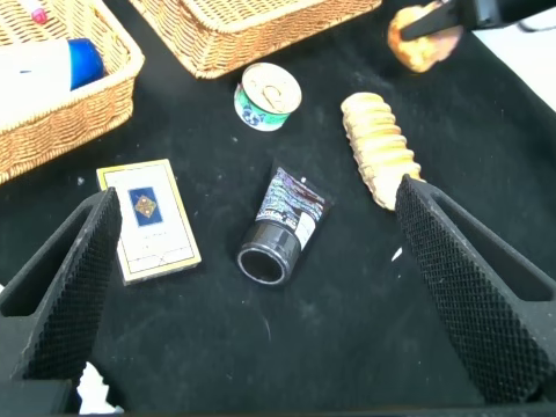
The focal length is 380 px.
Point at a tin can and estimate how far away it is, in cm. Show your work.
Pixel: (266, 92)
Edges: (252, 127), (281, 69)
Apparent span = √((281 − 252)² + (127 − 69)²) = 65 px
True span ≈ 6.7 cm
Distance = focal length × true span ÷ apparent span = 380 × 6.7 ÷ 65 = 39.2 cm
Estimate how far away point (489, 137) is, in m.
0.525
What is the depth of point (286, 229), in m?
0.309
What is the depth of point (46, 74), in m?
0.305
